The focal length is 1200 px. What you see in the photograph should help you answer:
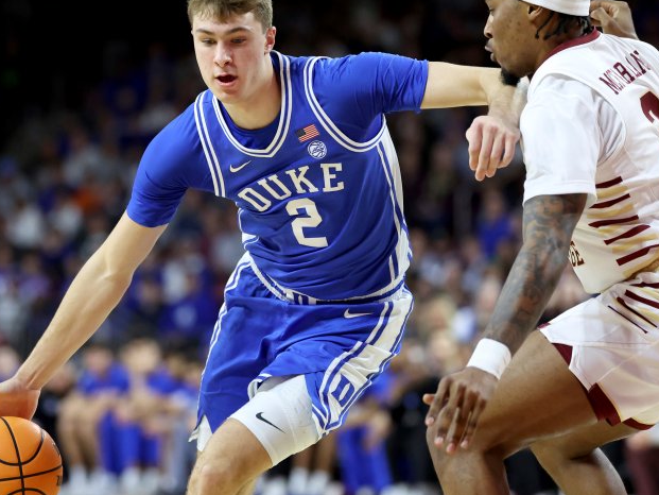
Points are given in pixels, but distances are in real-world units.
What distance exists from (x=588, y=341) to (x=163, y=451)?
35.2 ft

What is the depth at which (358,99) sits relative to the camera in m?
5.57

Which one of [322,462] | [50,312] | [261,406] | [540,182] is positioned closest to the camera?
[540,182]

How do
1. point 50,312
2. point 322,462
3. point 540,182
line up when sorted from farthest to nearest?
point 50,312 → point 322,462 → point 540,182

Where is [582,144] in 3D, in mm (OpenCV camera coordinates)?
(883, -358, 4202)

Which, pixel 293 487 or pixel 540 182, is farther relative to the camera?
pixel 293 487

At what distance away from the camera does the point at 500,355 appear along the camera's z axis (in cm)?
389

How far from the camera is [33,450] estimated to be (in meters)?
5.92

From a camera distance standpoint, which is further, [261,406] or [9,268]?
[9,268]

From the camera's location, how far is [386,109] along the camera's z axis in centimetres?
565

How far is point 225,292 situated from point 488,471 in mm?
2270

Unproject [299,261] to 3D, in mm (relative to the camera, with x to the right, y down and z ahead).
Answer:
(-146, 70, 5906)

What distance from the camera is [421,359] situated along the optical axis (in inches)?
497

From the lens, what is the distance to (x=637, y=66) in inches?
187

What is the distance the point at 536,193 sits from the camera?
4124 mm

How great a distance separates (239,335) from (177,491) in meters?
8.45

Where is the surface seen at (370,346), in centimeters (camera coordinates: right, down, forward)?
(20, 49, 589)

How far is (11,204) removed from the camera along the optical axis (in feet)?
61.3

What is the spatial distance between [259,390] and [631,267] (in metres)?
1.88

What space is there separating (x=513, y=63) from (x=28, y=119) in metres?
17.1

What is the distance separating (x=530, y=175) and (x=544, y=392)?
90 centimetres

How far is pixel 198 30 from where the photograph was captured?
18.1 feet
